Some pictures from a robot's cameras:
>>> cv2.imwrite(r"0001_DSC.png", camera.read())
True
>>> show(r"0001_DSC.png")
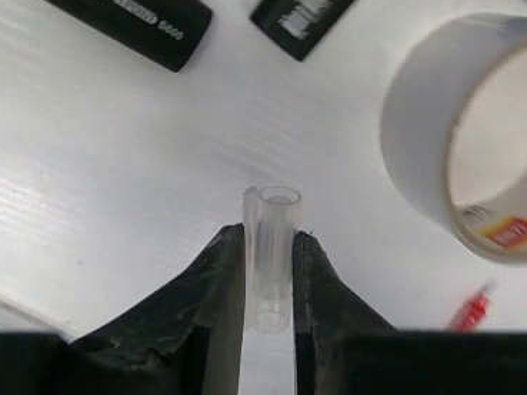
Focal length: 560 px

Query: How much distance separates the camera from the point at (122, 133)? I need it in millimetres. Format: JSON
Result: {"answer_mm": 193}
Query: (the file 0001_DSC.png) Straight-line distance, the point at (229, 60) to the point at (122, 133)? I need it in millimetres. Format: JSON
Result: {"answer_mm": 44}
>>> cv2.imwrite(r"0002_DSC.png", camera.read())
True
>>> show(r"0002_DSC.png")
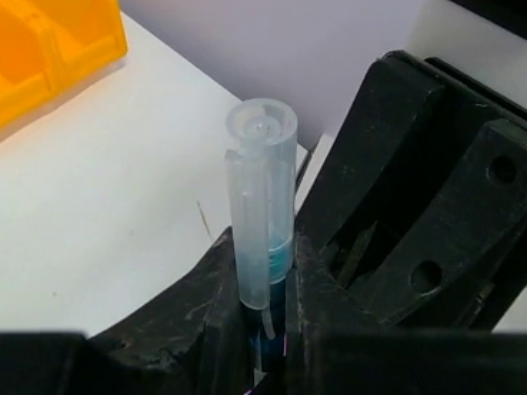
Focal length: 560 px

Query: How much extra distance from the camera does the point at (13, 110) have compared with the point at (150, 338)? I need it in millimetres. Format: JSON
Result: {"answer_mm": 443}
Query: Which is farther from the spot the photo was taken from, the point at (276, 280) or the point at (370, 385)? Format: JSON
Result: {"answer": "point at (276, 280)"}
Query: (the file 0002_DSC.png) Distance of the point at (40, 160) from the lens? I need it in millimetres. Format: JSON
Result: {"answer_mm": 542}
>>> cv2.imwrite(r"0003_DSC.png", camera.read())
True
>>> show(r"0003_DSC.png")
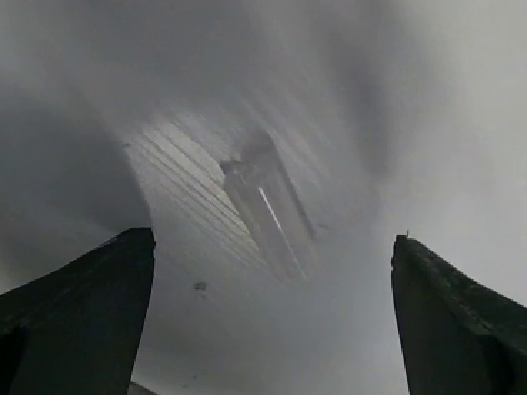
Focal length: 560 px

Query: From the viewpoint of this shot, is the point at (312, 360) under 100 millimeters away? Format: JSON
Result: {"answer": false}
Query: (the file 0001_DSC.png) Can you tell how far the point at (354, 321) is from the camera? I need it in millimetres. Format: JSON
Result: {"answer_mm": 86}
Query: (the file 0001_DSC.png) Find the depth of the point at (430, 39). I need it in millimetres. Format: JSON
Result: {"answer_mm": 201}
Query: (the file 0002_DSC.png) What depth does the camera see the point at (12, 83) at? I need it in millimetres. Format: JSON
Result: {"answer_mm": 576}
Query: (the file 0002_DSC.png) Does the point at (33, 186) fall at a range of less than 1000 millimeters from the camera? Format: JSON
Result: {"answer": true}
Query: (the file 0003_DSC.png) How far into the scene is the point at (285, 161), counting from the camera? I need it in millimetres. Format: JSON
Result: {"answer_mm": 148}
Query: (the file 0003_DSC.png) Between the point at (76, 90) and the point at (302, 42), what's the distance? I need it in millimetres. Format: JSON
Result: {"answer_mm": 52}
